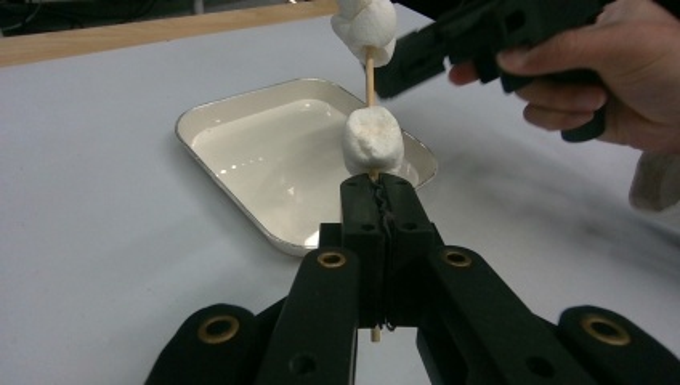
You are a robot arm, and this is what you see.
### What's the camera depth reading for point (x=71, y=100)? I need it in cm.
25.9 centimeters

### Where along the depth axis is point (x=491, y=292), counting from the camera? I need it in cm.
6.2 centimeters

### How far away from the viewer does point (x=533, y=48) sit? I need it in cm.
17.9 centimeters

